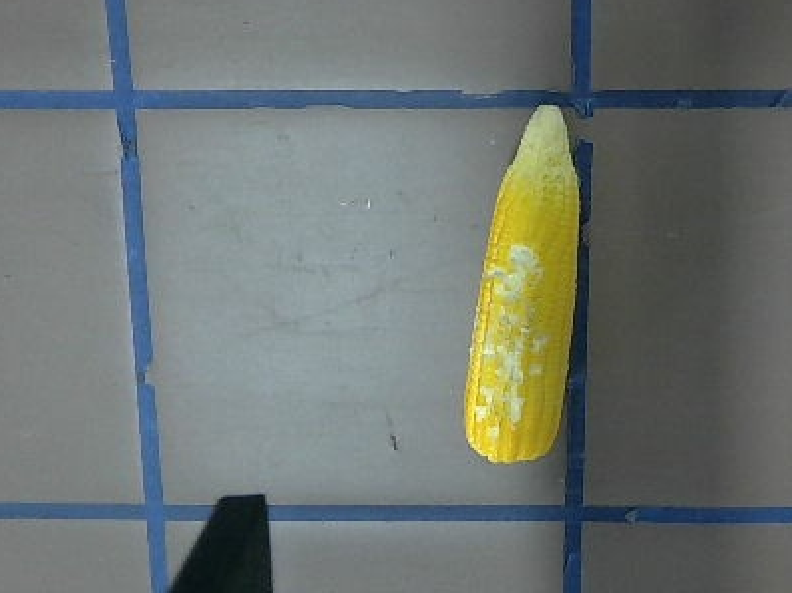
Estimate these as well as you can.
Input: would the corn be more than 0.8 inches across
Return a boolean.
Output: True
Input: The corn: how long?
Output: About 7.0 inches
